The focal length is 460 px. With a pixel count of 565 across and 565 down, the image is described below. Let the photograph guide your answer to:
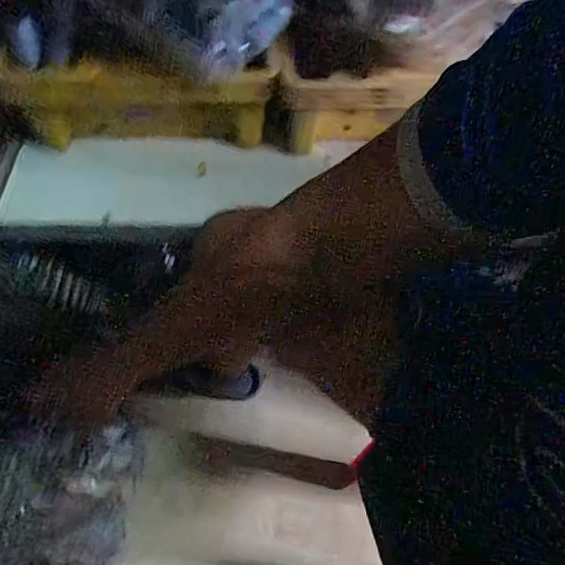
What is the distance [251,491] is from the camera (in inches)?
32.43

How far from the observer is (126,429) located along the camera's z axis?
810mm

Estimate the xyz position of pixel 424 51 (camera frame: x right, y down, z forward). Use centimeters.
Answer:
(16.2, -26.2, 52.5)

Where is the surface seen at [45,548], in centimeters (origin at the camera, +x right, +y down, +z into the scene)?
(-36.4, 40.9, 71.0)

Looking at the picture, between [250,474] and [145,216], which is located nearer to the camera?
[145,216]

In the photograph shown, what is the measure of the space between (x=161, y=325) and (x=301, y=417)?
1.082 ft

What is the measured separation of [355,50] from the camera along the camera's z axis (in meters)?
0.56

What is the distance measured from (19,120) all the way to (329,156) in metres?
0.43

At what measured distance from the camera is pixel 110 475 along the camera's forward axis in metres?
0.78

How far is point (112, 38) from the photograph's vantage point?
21.09 inches

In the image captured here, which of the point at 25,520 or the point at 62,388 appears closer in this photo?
the point at 25,520

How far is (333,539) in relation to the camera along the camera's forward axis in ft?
2.54

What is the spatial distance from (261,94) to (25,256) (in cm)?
46.4

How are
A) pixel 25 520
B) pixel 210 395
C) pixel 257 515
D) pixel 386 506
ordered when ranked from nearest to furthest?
pixel 386 506, pixel 25 520, pixel 257 515, pixel 210 395

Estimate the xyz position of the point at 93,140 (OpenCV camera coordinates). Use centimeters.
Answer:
(-26.8, -20.1, 65.7)

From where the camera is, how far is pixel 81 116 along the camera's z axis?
2.060ft

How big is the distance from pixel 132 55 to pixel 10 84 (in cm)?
17.2

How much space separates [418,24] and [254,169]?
285 mm

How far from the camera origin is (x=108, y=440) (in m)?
0.79

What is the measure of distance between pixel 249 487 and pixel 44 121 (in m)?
0.67

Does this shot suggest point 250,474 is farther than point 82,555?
Yes

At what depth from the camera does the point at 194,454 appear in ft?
2.75

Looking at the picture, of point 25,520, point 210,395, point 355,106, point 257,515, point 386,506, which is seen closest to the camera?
point 386,506
